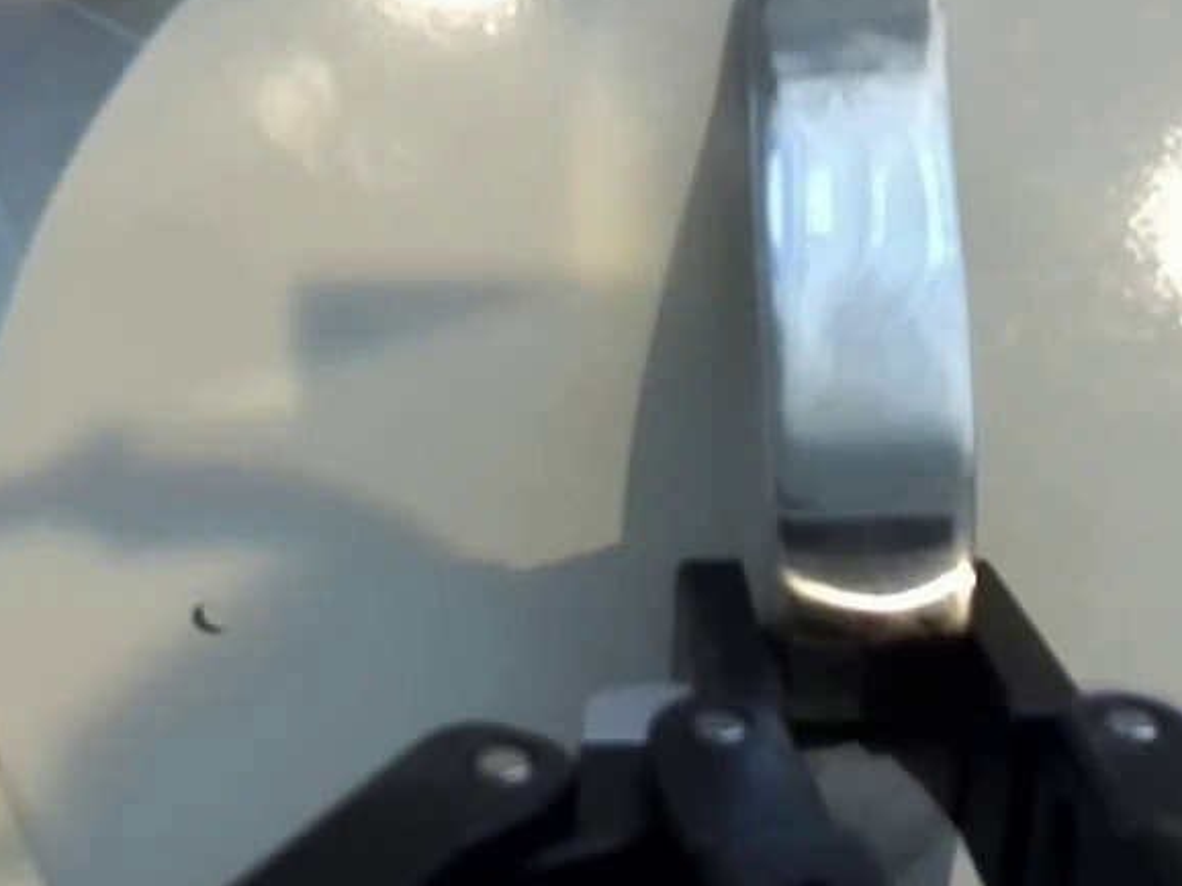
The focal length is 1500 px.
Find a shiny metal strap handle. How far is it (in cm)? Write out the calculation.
Pixel: (861, 250)
Edge pixels: (760, 280), (964, 269)
Apparent size = √((964 - 760)² + (280 - 269)²) = 204 px
Physical size ≈ 2.1 cm
Depth = focal length × physical size / apparent size = 1500 × 2.1 / 204 = 15.4 cm
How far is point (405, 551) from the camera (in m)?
0.18
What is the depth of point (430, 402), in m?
0.18
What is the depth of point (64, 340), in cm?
17.8
